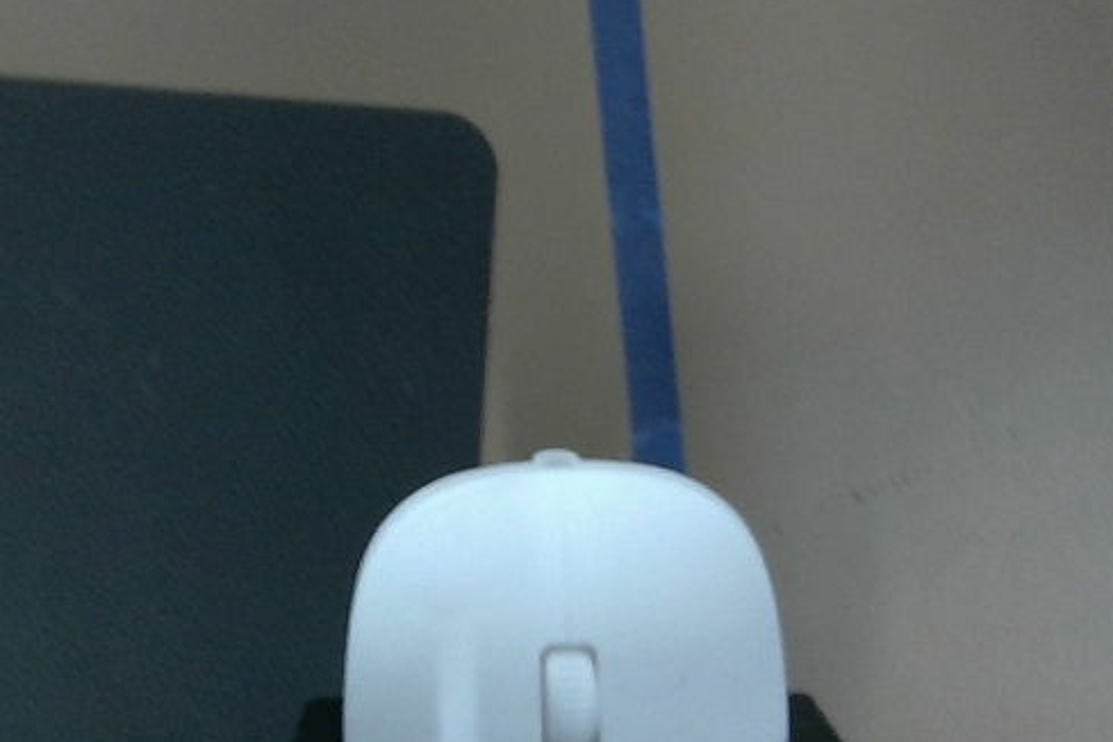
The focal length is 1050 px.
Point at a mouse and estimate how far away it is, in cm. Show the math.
Pixel: (567, 681)
Edge pixels: (344, 682), (784, 682)
Size in the image = 784 - 344 = 440 px
True size ≈ 5.6 cm
Distance from the camera = focal length × true size / size in the image = 1050 × 5.6 / 440 = 13.4 cm
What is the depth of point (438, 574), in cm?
13.2
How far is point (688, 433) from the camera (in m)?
0.209
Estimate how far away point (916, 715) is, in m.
0.215
